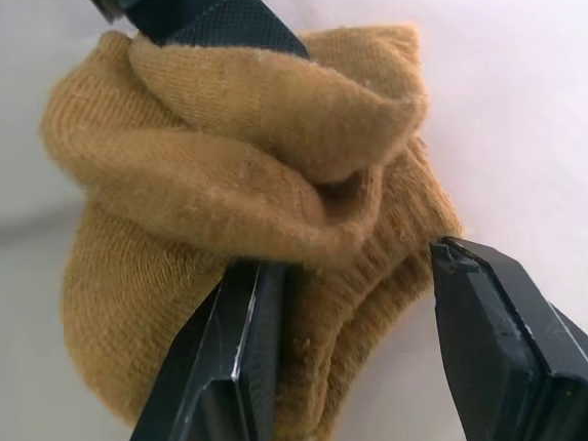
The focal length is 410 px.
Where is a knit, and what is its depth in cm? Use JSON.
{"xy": [210, 157], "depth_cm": 7.4}
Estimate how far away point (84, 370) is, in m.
0.08
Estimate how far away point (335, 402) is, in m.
0.09
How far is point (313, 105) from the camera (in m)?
0.08
